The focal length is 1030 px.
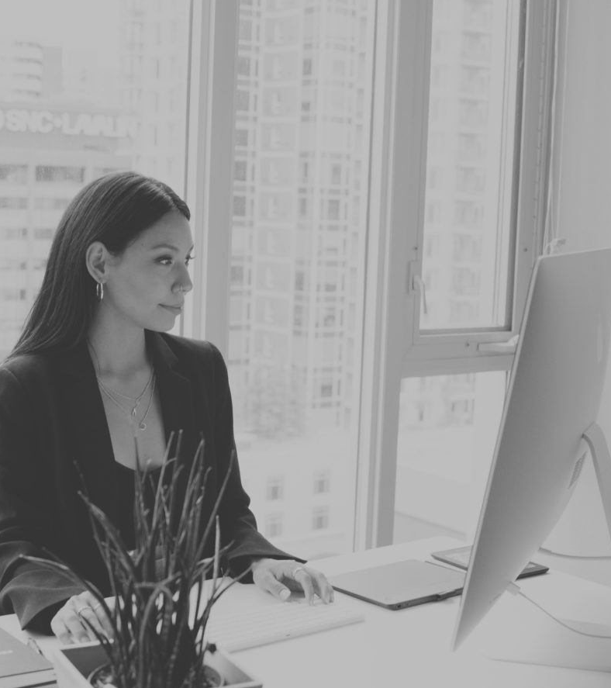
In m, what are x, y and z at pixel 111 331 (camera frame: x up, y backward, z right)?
(0.03, -2.09, -0.39)

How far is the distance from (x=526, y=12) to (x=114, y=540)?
9.57ft

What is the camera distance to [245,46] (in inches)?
109

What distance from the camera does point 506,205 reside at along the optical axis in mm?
3498

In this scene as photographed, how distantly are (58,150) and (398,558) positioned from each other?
1271 mm

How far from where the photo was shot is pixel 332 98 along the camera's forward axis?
3013 millimetres

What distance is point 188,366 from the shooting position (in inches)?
86.4

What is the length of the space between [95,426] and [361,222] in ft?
4.61

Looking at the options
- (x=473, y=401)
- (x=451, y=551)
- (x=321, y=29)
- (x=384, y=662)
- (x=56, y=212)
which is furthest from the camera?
(x=473, y=401)

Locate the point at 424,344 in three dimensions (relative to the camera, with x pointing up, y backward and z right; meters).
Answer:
(0.00, -3.27, 0.38)

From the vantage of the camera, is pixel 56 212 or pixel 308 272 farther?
pixel 308 272

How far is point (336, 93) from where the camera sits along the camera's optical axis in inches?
119

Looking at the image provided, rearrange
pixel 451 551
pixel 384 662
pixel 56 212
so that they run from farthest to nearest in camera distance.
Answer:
pixel 56 212, pixel 451 551, pixel 384 662

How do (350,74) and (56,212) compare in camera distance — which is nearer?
(56,212)

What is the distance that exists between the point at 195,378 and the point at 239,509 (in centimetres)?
30

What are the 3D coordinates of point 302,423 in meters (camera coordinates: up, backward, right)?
(-0.23, -3.03, -0.01)

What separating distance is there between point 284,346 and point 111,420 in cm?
100

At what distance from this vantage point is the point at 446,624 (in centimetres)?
163

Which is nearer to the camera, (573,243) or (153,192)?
(153,192)

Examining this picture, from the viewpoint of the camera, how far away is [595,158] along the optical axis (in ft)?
11.1

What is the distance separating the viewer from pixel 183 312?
2753 millimetres

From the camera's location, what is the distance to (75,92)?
8.19ft

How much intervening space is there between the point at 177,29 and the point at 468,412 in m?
1.62
